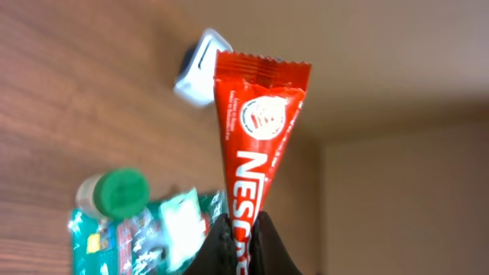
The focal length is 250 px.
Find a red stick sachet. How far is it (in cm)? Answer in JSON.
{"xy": [260, 88], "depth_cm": 7.5}
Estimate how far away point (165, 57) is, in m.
0.52
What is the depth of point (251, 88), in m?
0.07
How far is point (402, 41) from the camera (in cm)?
56.8
